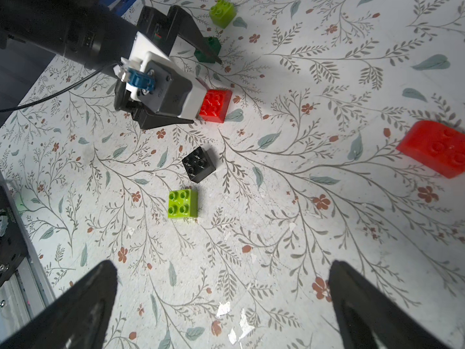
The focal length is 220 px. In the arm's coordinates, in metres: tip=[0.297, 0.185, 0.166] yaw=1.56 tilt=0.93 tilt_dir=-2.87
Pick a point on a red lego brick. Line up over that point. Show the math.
Red lego brick: at (438, 146)
Going straight down, the gripper lands at: (278, 262)
Error right in the image: about 0.151 m
Error up in the image: about 0.091 m
Image right, in the arm's axes = (cos(yaw), sin(yaw)) = (cos(1.56), sin(1.56)) = (0.011, 1.000)
Image up, in the arm's axes = (-sin(yaw), cos(yaw)) = (-1.000, 0.011)
Move = error right * image right + error up * image up = 0.151 * (0.011, 1.000) + 0.091 * (-1.000, 0.011) = (-0.089, 0.152) m
Target = tip + move = (0.297, 0.185) + (-0.089, 0.152) = (0.208, 0.337) m
Distance to move = sqrt((-0.089)^2 + 0.152^2) = 0.176 m
Lined up before the move (within 0.02 m)? 0.176 >= 0.02, so no
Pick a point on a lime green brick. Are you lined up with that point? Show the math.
Lime green brick: at (183, 198)
Going straight down, the gripper lands at: (278, 262)
Error right in the image: about -0.107 m
Error up in the image: about 0.064 m
Image right, in the arm's axes = (cos(yaw), sin(yaw)) = (cos(1.56), sin(1.56)) = (0.011, 1.000)
Image up, in the arm's axes = (-sin(yaw), cos(yaw)) = (-1.000, 0.011)
Move = error right * image right + error up * image up = -0.107 * (0.011, 1.000) + 0.064 * (-1.000, 0.011) = (-0.065, -0.106) m
Target = tip + move = (0.297, 0.185) + (-0.065, -0.106) = (0.232, 0.079) m
Distance to move = sqrt((-0.065)^2 + (-0.106)^2) = 0.124 m
Lined up (within 0.02 m)? 0.124 >= 0.02, so no
